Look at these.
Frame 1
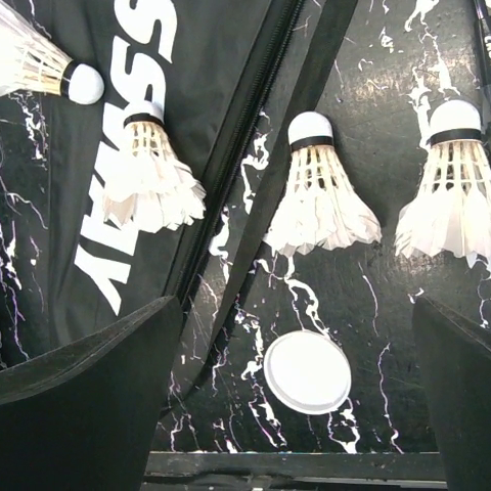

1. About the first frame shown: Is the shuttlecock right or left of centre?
left
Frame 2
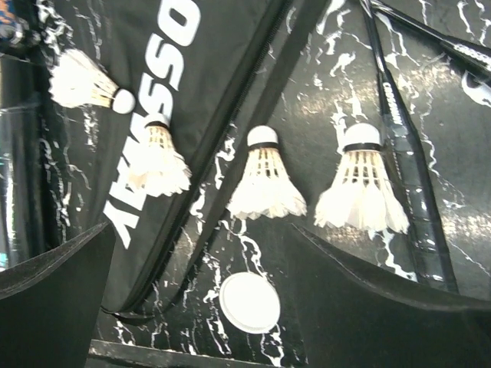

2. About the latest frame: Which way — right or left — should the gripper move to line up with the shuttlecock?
right
